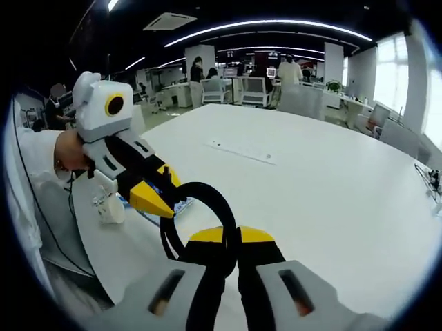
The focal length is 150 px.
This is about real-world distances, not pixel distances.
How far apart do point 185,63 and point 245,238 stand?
654.9 cm

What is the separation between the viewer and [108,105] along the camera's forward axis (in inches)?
4.40

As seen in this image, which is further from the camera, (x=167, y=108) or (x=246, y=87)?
(x=167, y=108)

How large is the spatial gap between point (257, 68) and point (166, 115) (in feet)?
8.97

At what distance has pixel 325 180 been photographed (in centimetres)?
36.6

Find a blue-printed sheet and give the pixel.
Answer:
[181,206]

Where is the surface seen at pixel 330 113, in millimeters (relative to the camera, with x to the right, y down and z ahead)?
(3313, -1556, 3717)

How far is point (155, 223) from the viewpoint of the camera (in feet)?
0.93

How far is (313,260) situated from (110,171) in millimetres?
342

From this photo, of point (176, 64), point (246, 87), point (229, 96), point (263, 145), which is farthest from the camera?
point (176, 64)

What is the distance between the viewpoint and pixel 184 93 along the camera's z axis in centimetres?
392.2

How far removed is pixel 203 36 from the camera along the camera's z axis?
3950 mm

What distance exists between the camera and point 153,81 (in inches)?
184.95

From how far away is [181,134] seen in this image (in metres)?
0.69

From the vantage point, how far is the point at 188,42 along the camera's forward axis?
421.6 centimetres

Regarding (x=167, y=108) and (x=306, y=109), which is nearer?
(x=306, y=109)

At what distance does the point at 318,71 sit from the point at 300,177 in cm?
598.9

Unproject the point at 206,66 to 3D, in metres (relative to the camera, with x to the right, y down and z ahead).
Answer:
(-0.880, -3.746, 4.851)
